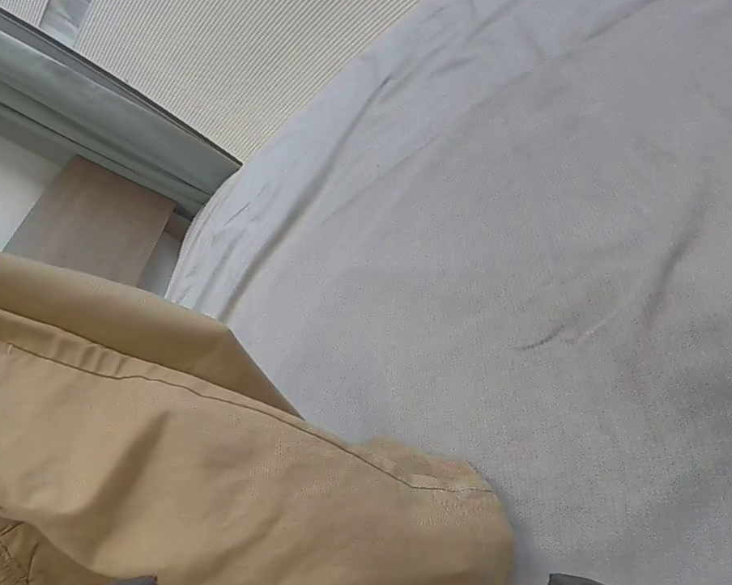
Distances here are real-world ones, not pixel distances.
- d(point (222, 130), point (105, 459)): 139 cm.
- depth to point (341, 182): 61 cm.
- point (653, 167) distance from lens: 25 cm.
